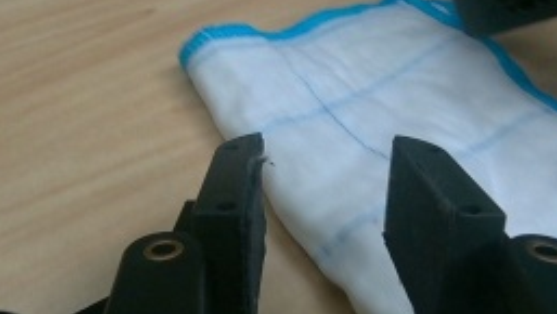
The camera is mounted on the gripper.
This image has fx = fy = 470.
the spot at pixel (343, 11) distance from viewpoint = 8.8 inches.
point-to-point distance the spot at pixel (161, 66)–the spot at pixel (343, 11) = 3.5 inches.
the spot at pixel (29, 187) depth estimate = 6.0 inches.
